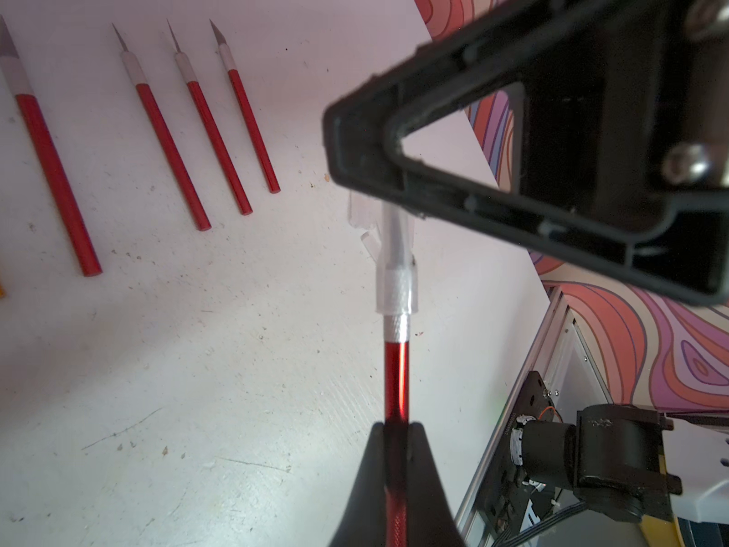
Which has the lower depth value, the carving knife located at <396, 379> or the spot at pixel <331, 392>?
carving knife located at <396, 379>

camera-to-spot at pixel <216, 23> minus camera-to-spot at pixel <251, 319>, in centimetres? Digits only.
3.4

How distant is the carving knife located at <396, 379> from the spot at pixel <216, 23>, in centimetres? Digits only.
30.1

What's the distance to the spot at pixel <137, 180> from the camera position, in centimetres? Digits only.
20.0

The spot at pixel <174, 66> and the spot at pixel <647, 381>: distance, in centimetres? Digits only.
78.0

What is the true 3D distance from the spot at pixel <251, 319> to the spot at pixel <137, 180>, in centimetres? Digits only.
10.5

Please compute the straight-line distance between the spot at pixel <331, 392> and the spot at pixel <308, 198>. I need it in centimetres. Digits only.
15.1

